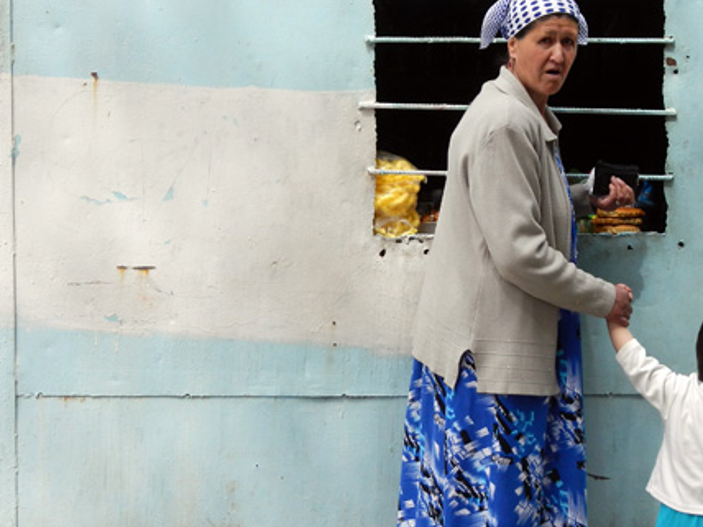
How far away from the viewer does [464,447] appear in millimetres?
2805

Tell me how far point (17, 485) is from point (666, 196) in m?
2.07

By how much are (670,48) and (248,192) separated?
1.29 m

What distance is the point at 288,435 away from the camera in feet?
10.5

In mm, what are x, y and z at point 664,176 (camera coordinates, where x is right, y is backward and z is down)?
(915, -3137, -256)

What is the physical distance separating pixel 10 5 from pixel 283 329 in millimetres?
1173

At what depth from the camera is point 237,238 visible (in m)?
3.15

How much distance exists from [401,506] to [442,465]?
25cm

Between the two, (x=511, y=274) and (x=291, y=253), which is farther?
(x=291, y=253)

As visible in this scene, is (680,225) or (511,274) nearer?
(511,274)

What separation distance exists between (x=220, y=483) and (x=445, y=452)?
0.74 meters

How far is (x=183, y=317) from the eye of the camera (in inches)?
125

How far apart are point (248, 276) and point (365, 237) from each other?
0.35 metres

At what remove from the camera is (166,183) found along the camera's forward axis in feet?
10.3

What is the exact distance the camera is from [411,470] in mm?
3060

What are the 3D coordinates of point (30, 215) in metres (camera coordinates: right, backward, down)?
(-0.91, -3.15, -0.13)

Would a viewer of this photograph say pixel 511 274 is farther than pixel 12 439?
No

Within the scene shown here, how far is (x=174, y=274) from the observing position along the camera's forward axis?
3161mm

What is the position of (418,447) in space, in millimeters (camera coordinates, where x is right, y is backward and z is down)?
(187, -3045, 517)

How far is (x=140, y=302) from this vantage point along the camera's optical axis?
317 cm

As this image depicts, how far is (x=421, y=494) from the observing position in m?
3.02
